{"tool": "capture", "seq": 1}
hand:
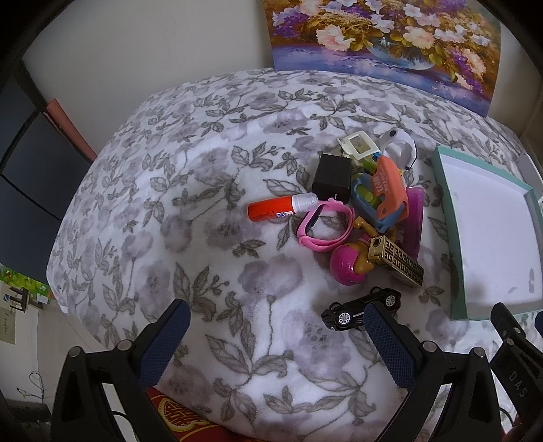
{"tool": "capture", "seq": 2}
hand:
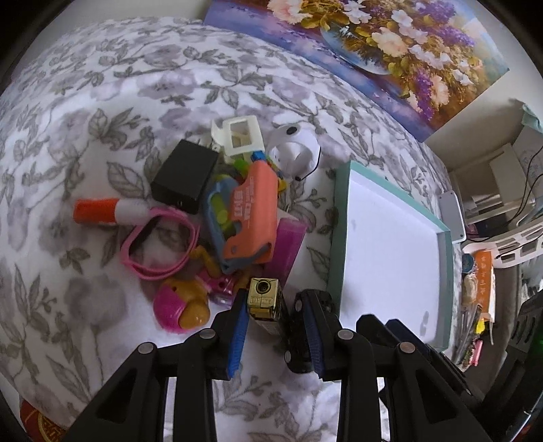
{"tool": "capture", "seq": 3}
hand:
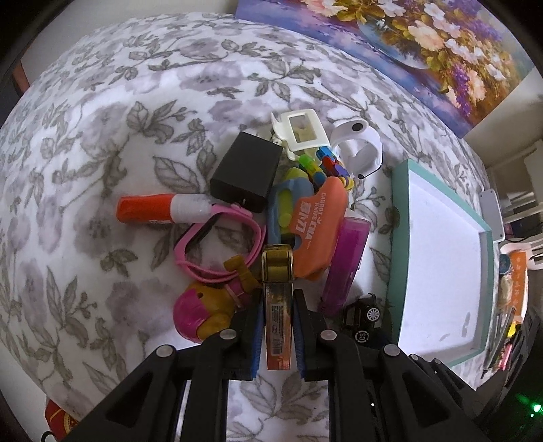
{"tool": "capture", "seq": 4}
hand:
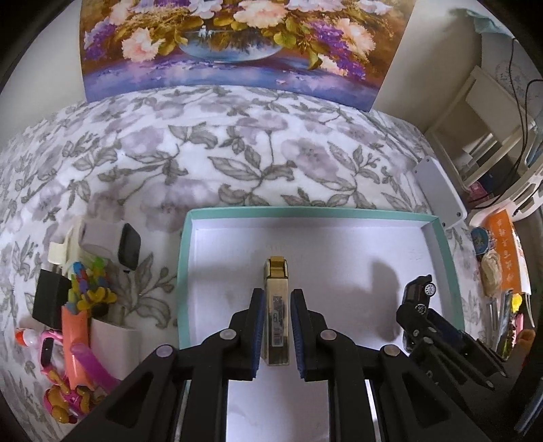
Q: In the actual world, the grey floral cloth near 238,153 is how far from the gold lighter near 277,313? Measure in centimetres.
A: Approx. 17.2 cm.
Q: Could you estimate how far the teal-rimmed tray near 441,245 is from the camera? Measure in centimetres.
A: Approx. 20.6 cm.
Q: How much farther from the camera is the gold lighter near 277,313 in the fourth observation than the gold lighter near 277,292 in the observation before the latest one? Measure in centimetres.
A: 3.7 cm.
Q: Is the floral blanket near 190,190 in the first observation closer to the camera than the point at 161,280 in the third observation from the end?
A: No.
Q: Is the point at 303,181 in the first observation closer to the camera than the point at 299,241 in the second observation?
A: No.
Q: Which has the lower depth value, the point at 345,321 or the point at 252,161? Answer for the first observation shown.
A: The point at 345,321.
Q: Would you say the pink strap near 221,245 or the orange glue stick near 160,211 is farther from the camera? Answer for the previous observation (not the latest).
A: The pink strap.
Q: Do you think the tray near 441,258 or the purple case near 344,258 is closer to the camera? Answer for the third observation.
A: The purple case.
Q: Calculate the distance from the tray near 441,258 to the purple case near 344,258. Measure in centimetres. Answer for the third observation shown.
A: Approx. 18.7 cm.
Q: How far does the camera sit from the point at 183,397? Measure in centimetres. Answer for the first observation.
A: Approx. 16.7 cm.
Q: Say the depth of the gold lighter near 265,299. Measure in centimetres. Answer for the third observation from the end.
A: Approx. 9.9 cm.
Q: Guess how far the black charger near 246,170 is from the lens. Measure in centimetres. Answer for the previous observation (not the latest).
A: Approx. 13.7 cm.
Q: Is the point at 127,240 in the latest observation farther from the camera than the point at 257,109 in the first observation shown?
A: No.
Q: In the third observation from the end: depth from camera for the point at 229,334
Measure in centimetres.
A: Approx. 7.7 cm.
